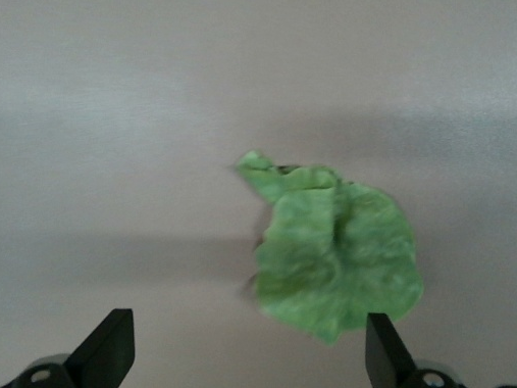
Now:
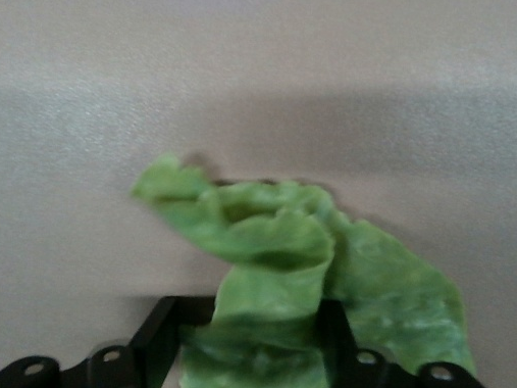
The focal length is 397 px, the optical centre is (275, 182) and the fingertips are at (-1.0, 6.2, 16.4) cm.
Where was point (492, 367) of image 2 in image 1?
[435, 283]
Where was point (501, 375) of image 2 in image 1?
[441, 288]
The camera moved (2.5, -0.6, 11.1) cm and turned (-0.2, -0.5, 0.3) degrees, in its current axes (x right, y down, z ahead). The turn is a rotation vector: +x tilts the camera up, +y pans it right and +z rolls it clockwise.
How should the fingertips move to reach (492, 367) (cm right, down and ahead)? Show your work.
Match in image 1: (435, 283)
Lens distortion: small
With the camera's turn undone = (435, 283) rotated by (0.2, 0.5, -0.3) degrees = (439, 281)
Parallax in y = 281 - 367 = -86 px
Pixels from centre = 281 - 182 = 99 px
Depth = (focal length * move down - pixels from centre * move ahead) / parallax = (397 * (-0.6) - 99 * 11.1) / (-86) = (-238.2 - 1098.9) / (-86) = -1337.1 / (-86) = 15.5 cm
Right of the camera = (x - centre x) * depth / focal length = (492 - 275) * 15.5 / 397 = 8.5 cm
Down from the camera = (y - centre y) * depth / focal length = (367 - 182) * 15.5 / 397 = 7.2 cm
Offset = (right, down, depth) - fingertips = (8.5, 7.2, 15.5) - (-1.0, 6.2, 16.4) = (9.5, 1.0, -0.9) cm
Would closing now pinch that exact spot? no
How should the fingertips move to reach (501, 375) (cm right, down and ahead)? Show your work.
Match in image 1: (441, 288)
Lens distortion: small
With the camera's turn undone = (441, 288) rotated by (0.2, 0.5, -0.3) degrees = (445, 286)
Parallax in y = 286 - 375 = -89 px
Pixels from centre = 286 - 182 = 104 px
Depth = (focal length * move down - pixels from centre * move ahead) / parallax = (397 * (-0.6) - 104 * 11.1) / (-89) = (-238.2 - 1154.4) / (-89) = -1392.6 / (-89) = 15.6 cm
Right of the camera: about 9.0 cm
Down from the camera: about 7.7 cm
Offset = (right, down, depth) - fingertips = (9.0, 7.7, 15.6) - (-1.0, 6.2, 16.4) = (10.0, 1.5, -0.8) cm
Would closing now pinch that exact spot? no
